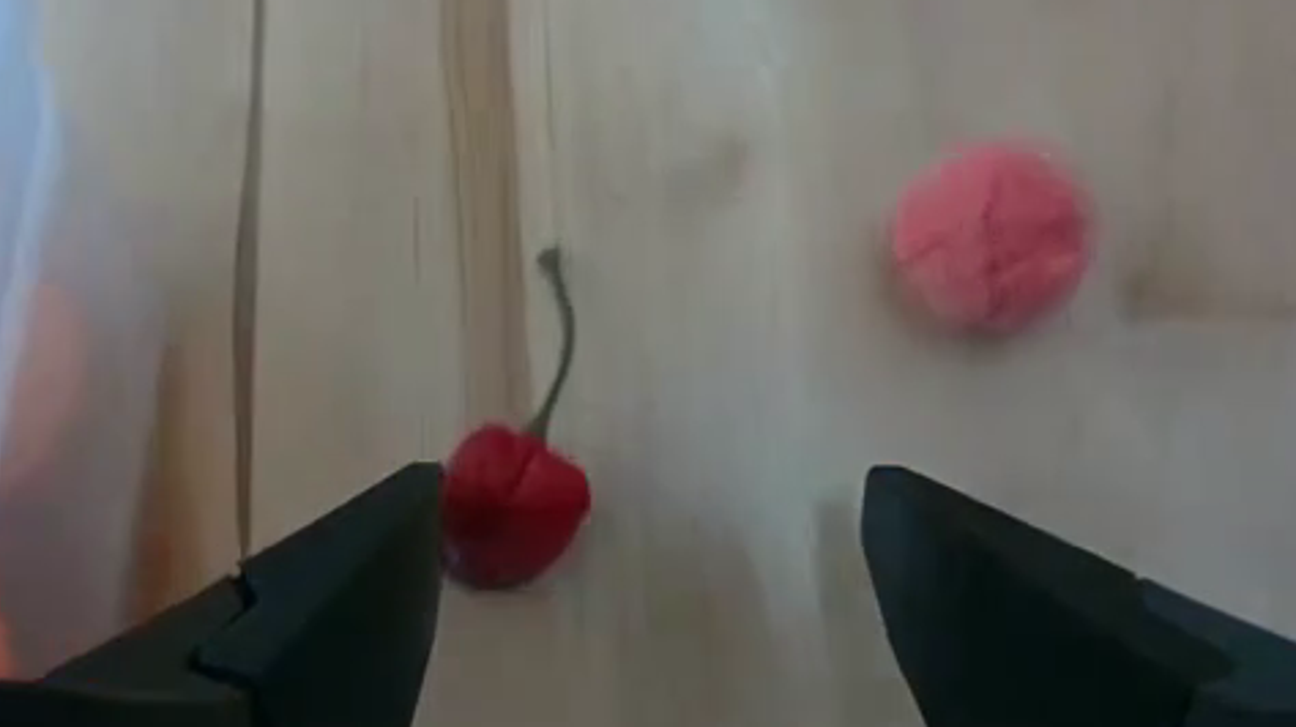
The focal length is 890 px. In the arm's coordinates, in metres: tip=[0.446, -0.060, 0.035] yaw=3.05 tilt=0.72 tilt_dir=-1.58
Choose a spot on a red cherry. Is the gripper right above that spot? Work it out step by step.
Red cherry: at (512, 504)
Spot straight below the gripper: (656, 537)
Error right in the image ≈ -0.019 m
Error up in the image ≈ 0.001 m
Image right, in the arm's axes = (cos(yaw), sin(yaw)) = (cos(3.05), sin(3.05)) = (-0.996, 0.091)
Image up, in the arm's axes = (-sin(yaw), cos(yaw)) = (-0.091, -0.996)
Move = error right × image right + error up × image up = -0.019 × (-0.996, 0.091) + 0.001 × (-0.091, -0.996) = (0.019, -0.003) m
Goal = tip + move = (0.446, -0.060) + (0.019, -0.003) = (0.465, -0.063) m
Distance to move = √(0.019² + (-0.003)²) = 0.019 m
Lined up (within 0.02 m)? 0.019 < 0.02, so yes
